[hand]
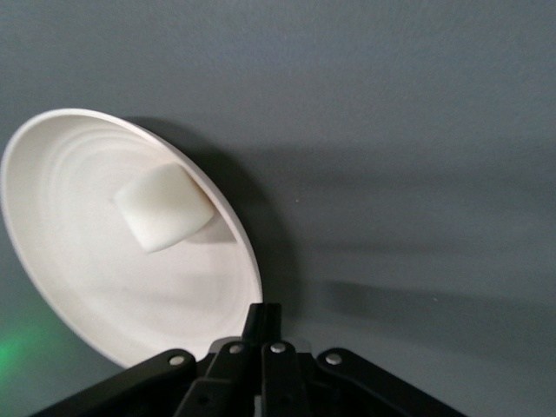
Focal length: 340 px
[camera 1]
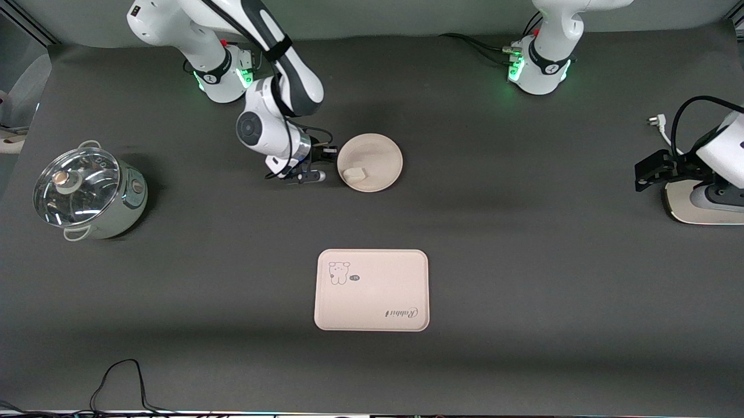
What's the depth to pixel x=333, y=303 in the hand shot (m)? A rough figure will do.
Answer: 0.20 m
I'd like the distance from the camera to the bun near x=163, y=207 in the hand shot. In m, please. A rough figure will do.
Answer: 0.17 m
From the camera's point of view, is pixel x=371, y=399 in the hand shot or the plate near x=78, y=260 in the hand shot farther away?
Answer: the plate near x=78, y=260 in the hand shot
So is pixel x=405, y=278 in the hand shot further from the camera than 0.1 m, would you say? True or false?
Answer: true
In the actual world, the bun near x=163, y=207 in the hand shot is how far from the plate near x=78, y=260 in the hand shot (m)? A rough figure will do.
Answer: 0.12 m
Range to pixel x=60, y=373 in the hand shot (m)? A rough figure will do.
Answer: 0.37 m
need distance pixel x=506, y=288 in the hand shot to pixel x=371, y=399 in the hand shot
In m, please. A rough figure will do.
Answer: 0.11 m
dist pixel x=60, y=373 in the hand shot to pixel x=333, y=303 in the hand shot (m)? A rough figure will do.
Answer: 0.35 m
